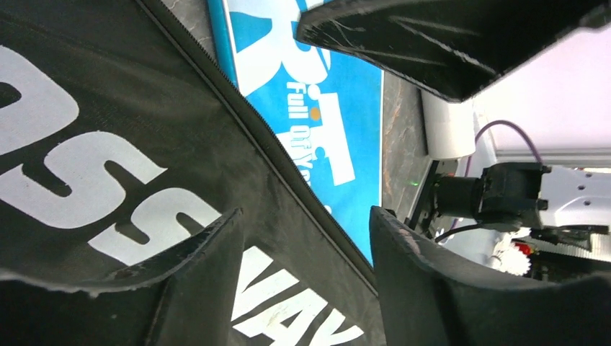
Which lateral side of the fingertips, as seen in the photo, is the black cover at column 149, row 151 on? Left.
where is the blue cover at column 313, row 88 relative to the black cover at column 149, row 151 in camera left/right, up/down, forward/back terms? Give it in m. 0.084 meters right; 0.063 meters up; 0.114 meters forward.
